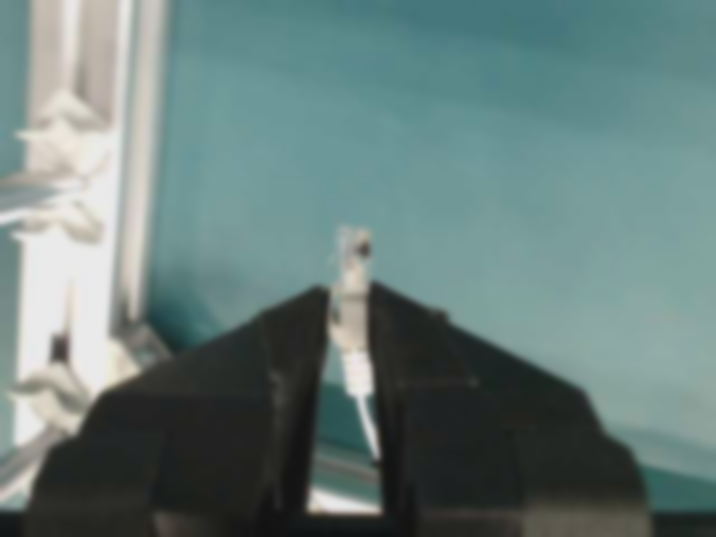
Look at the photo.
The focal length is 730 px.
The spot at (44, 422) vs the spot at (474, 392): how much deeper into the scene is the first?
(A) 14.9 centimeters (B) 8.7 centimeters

(A)

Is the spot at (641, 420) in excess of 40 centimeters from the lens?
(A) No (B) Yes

(A)

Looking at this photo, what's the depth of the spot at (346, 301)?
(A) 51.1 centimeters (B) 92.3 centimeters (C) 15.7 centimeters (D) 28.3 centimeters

(C)

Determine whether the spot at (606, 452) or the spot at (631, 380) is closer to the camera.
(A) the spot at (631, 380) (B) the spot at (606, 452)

(B)

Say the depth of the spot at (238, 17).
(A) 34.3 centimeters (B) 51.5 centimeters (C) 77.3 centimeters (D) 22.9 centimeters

(D)

